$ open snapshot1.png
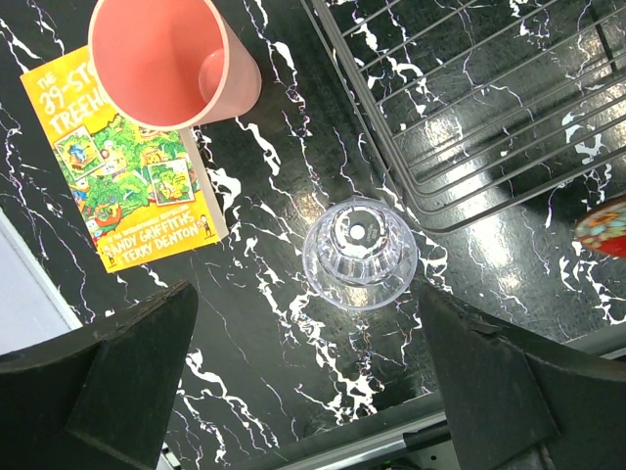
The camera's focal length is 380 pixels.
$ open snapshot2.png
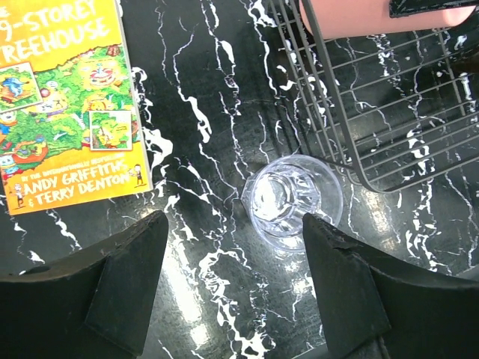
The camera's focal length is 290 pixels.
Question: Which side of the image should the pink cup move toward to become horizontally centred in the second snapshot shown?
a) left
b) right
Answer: a)

